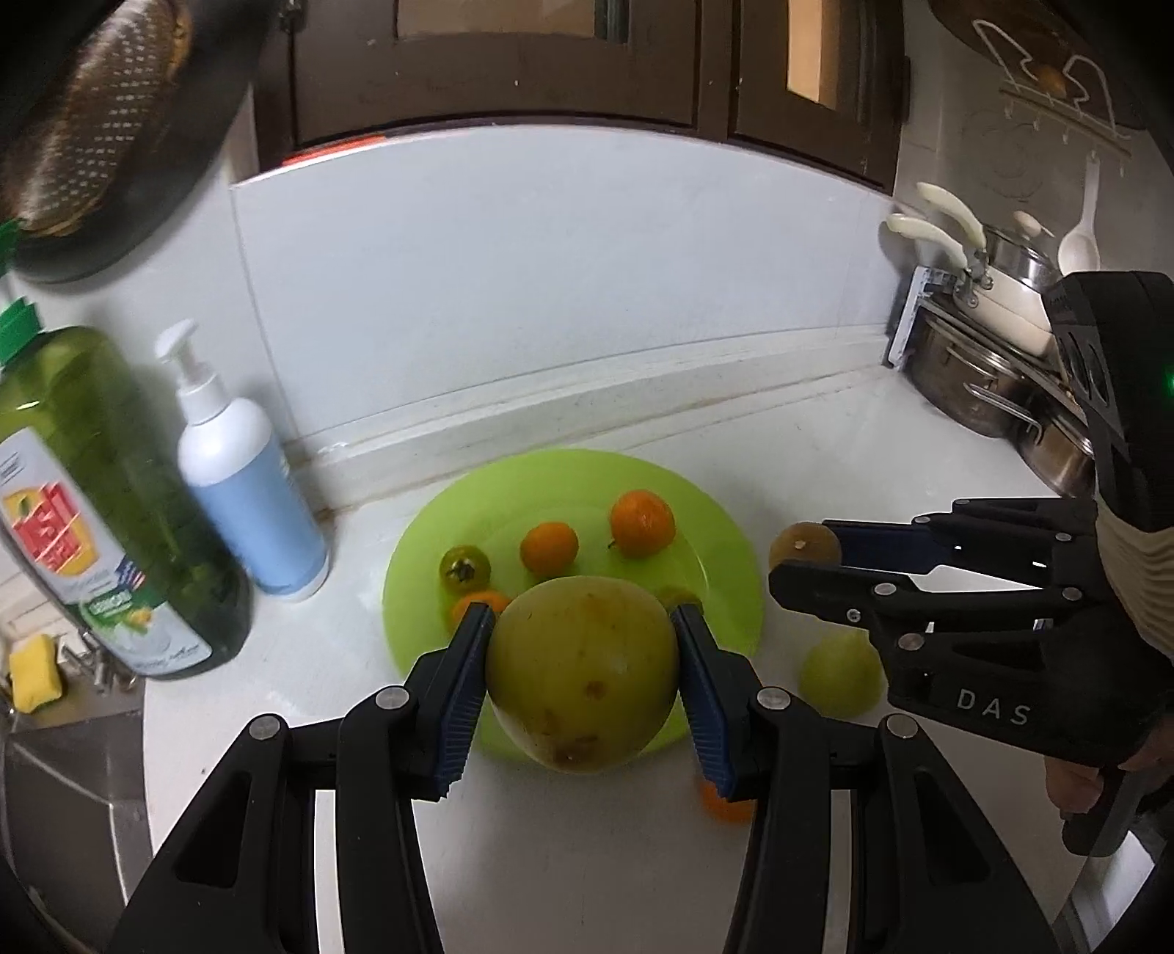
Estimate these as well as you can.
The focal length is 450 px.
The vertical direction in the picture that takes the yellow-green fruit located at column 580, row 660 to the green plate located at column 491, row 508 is up.
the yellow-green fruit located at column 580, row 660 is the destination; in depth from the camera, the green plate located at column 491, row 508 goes closer
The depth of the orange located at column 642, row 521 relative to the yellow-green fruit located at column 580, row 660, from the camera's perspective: farther.
